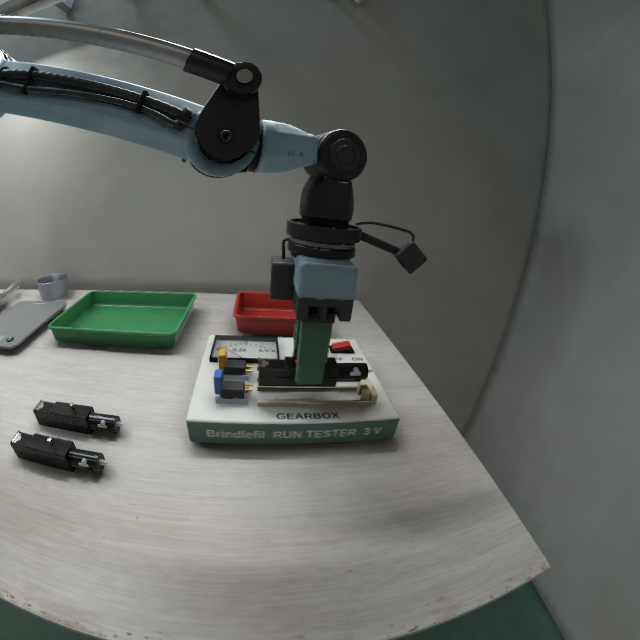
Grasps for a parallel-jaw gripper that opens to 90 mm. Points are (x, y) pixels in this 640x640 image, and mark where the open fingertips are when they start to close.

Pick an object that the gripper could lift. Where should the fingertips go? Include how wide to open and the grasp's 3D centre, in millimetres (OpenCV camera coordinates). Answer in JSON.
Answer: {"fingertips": [[42, 480], [63, 433]], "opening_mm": 72, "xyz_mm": [-286, 145, 225]}

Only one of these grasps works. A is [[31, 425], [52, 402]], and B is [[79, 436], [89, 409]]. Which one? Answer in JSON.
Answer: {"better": "B", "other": "off_balance"}

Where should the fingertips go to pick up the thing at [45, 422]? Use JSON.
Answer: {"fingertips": [[63, 440], [95, 405]]}

